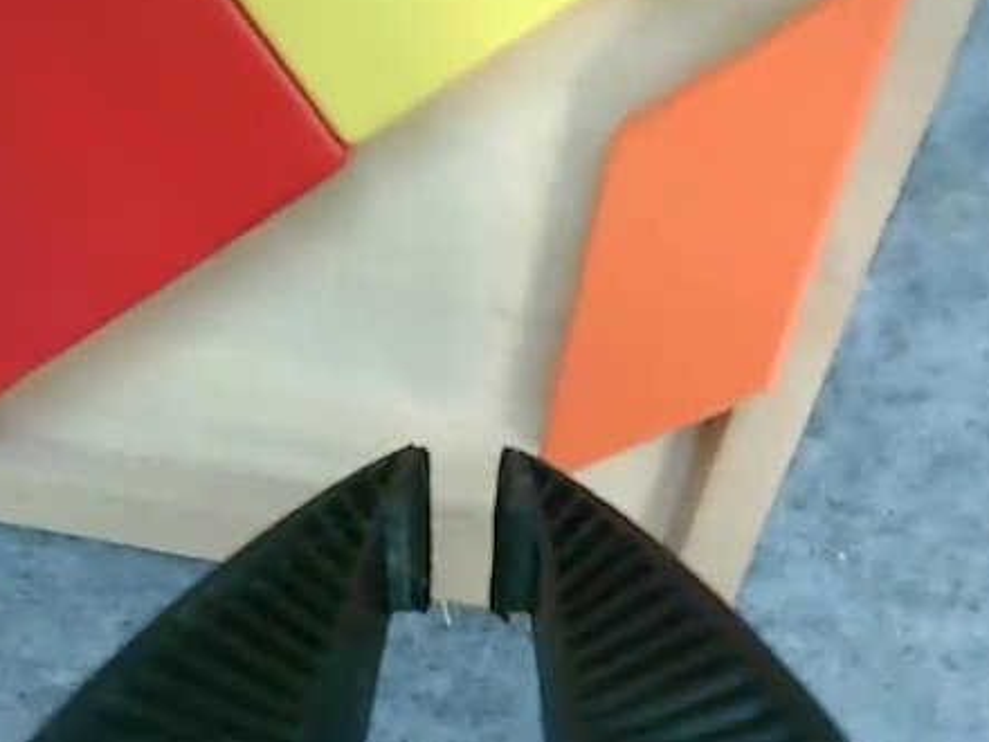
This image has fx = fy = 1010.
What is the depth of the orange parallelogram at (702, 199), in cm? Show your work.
Real span: about 2.7 cm
Opposite edges: (606, 169), (826, 239)
Span in the image = sqrt((826 - 606)^2 + (239 - 169)^2) = 231 px
Distance = focal length * real span / span in the image = 1010 * 2.7 / 231 = 11.8 cm
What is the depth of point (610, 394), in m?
0.13
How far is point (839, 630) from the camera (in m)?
0.15
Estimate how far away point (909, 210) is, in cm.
12.3
